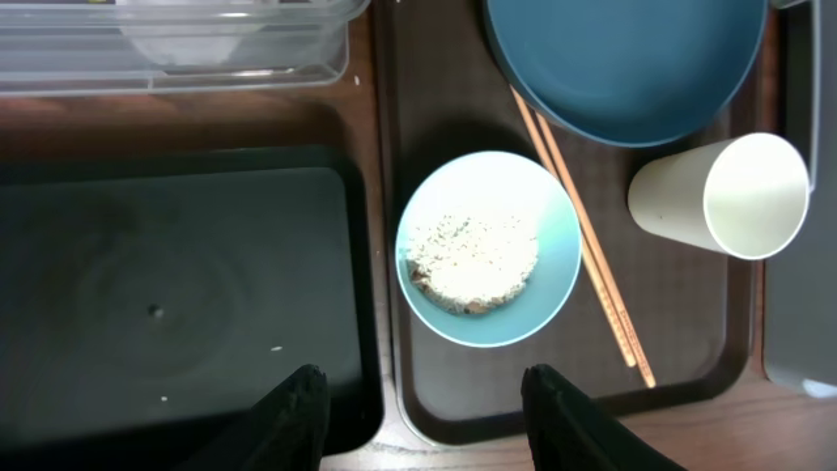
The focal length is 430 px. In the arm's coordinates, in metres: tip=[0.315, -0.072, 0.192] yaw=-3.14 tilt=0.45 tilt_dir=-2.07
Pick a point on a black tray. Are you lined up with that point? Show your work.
Black tray: pixel (449, 110)
Where the gripper would land: (354, 268)
Gap right in the image ~ 0.065 m
Gap up in the image ~ 0.108 m
Image right, in the arm's axes = (cos(yaw), sin(yaw)) = (cos(-3.14), sin(-3.14)) = (-1.000, -0.002)
Image up, in the arm's axes = (-sin(yaw), cos(yaw)) = (0.002, -1.000)
Move = gap right * image right + gap up * image up = 0.065 * (-1.000, -0.002) + 0.108 * (0.002, -1.000) = (-0.065, -0.108) m
Target = tip + move = (0.315, -0.072) + (-0.065, -0.108) = (0.250, -0.180) m
Distance to move = sqrt((-0.065)**2 + (-0.108)**2) = 0.126 m
Lined up (within 0.02 m)? 0.126 >= 0.02, so no
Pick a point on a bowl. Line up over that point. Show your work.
Bowl: pixel (492, 178)
Where the gripper would land: (354, 268)
Gap right in the image ~ 0.086 m
Gap up in the image ~ 0.060 m
Image right, in the arm's axes = (cos(yaw), sin(yaw)) = (cos(-3.14), sin(-3.14)) = (-1.000, -0.002)
Image up, in the arm's axes = (-sin(yaw), cos(yaw)) = (0.002, -1.000)
Move = gap right * image right + gap up * image up = 0.086 * (-1.000, -0.002) + 0.060 * (0.002, -1.000) = (-0.086, -0.060) m
Target = tip + move = (0.315, -0.072) + (-0.086, -0.060) = (0.229, -0.132) m
Distance to move = sqrt((-0.086)**2 + (-0.060)**2) = 0.105 m
Lined up to begin with (within 0.02 m)? 0.105 >= 0.02, so no
